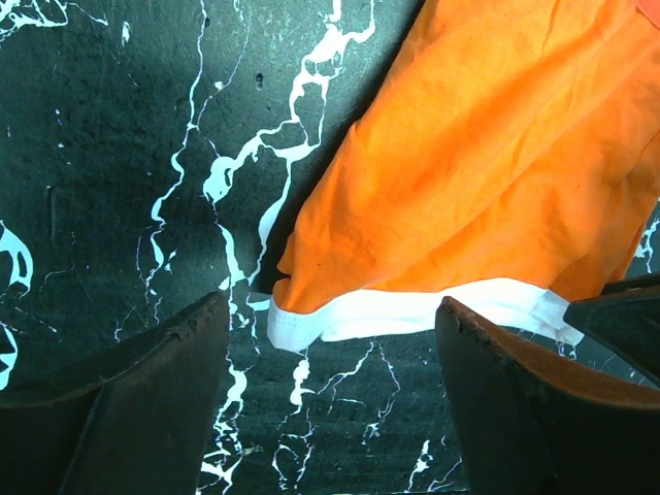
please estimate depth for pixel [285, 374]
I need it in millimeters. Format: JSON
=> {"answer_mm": 237}
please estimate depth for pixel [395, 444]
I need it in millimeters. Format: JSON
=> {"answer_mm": 277}
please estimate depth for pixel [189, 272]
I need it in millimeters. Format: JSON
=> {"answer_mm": 204}
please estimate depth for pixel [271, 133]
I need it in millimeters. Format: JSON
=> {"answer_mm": 192}
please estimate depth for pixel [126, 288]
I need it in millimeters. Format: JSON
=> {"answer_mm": 199}
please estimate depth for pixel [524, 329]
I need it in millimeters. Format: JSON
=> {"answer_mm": 261}
